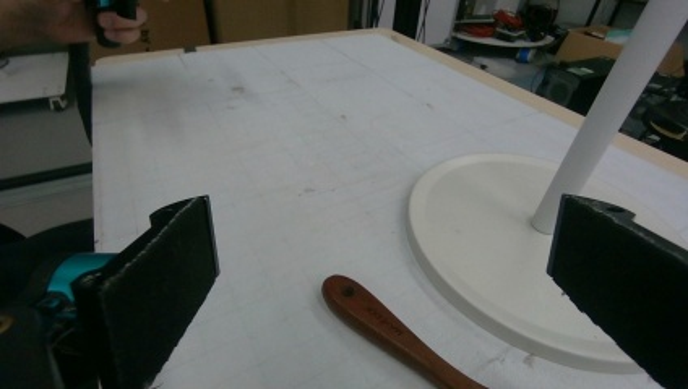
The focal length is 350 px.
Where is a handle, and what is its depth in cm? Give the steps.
Position in the image: (352, 302)
Opposite edges: (389, 352), (409, 329)
Size in the image = √((409 − 389)² + (352 − 329)²) = 30 px
Actual size ≈ 1.6 cm
Depth = focal length × actual size ÷ size in the image = 350 × 1.6 ÷ 30 = 18.7 cm
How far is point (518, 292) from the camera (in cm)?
21.1
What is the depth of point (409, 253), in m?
0.253
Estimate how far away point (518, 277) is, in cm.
21.9
